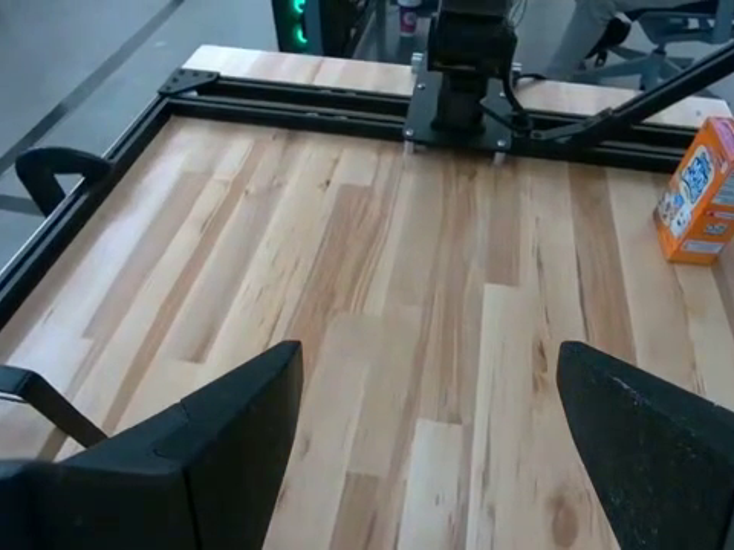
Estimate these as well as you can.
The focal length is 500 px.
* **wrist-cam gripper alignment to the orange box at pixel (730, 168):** right by 27 cm / up by 0 cm
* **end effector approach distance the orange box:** 31 cm
